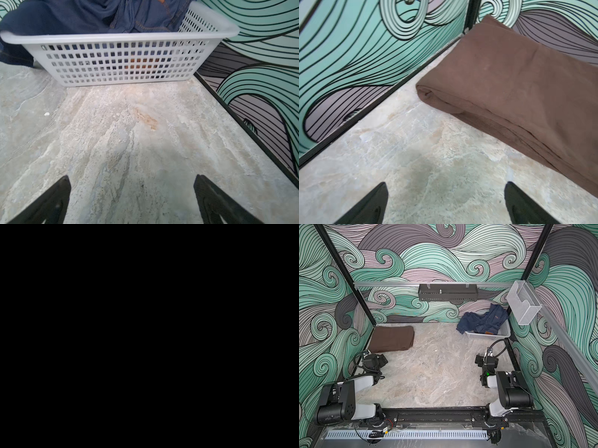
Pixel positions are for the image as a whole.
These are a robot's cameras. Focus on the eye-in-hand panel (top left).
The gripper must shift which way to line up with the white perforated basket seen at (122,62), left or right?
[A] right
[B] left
B
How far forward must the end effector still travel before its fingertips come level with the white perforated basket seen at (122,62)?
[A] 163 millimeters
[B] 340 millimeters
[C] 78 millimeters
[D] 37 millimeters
A
